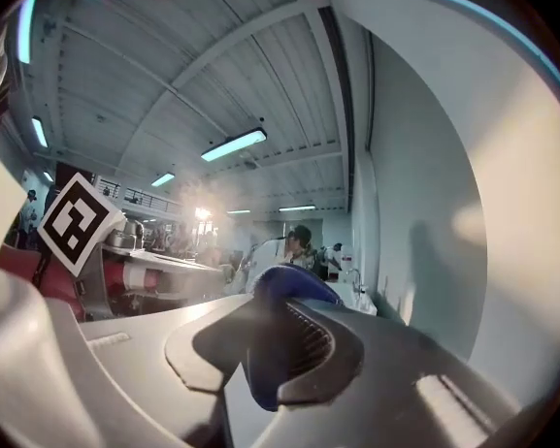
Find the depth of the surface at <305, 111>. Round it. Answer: The camera is 65 in from the surface at <305, 111>.
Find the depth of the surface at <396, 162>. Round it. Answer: The camera is 35 in from the surface at <396, 162>.
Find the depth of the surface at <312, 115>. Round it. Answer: The camera is 67 in from the surface at <312, 115>.
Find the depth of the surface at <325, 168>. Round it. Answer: The camera is 116 in from the surface at <325, 168>.
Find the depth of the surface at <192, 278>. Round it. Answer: The camera is 5 in from the surface at <192, 278>.
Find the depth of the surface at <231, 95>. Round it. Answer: The camera is 54 in from the surface at <231, 95>.
